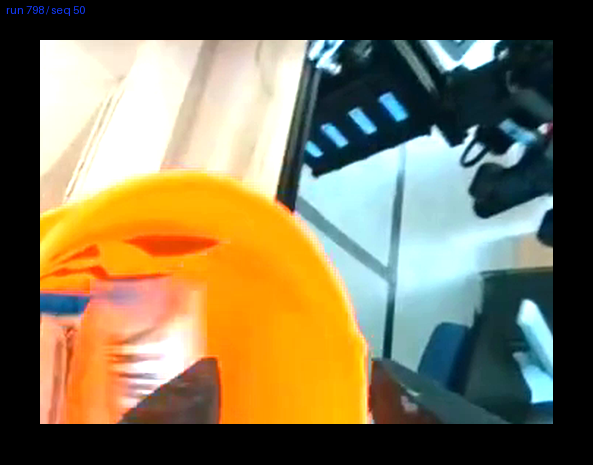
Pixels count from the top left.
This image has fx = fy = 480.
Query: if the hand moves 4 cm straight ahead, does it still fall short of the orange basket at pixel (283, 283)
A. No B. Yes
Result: B. Yes
